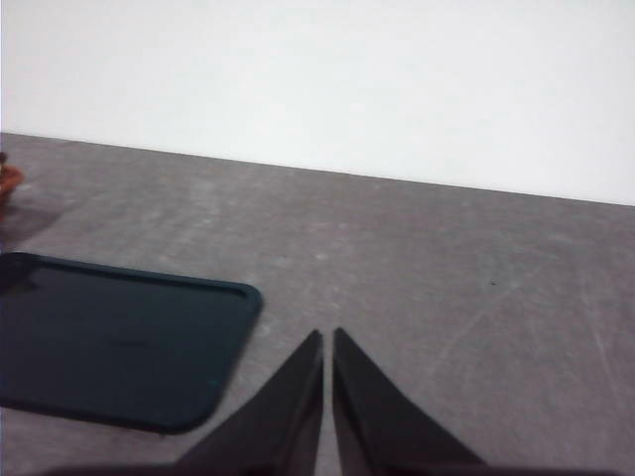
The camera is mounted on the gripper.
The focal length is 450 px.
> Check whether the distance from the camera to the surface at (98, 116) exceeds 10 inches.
yep
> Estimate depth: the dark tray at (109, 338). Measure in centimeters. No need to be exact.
It's about 35 centimeters away.
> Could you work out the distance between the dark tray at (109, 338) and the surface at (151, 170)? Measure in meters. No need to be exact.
Roughly 0.39 meters.
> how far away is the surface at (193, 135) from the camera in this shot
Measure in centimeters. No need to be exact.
Close to 73 centimeters.
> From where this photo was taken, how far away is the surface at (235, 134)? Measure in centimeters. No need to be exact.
72 centimeters.
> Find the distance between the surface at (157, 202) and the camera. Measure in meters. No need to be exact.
It's 0.58 meters away.
